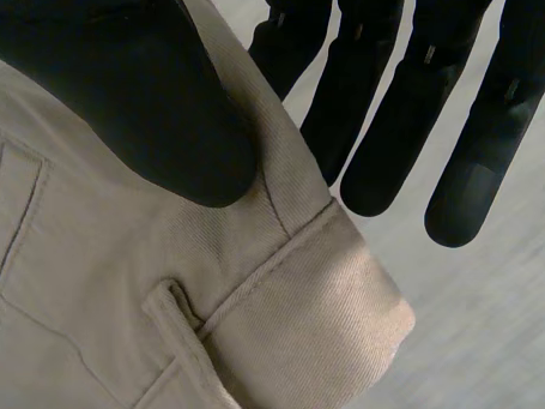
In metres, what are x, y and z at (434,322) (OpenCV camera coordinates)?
(0.168, 0.122, 0.473)

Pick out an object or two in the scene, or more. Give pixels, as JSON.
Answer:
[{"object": "waistband", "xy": [290, 330]}]

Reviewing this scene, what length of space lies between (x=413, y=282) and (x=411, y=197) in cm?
9.0

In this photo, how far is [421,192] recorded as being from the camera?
49.5 cm

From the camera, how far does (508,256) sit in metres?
0.465

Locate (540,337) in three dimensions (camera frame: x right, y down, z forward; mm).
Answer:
(269, 133, 446)

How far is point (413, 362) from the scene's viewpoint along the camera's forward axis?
472mm

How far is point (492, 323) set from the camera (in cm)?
45.9

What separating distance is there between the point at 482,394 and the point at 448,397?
34 mm

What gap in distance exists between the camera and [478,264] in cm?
47.1

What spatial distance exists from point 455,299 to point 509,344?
0.227ft

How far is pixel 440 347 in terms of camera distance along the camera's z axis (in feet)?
1.535

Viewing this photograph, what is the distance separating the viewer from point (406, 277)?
486 mm

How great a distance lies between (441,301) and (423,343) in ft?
0.155

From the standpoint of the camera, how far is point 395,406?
470mm
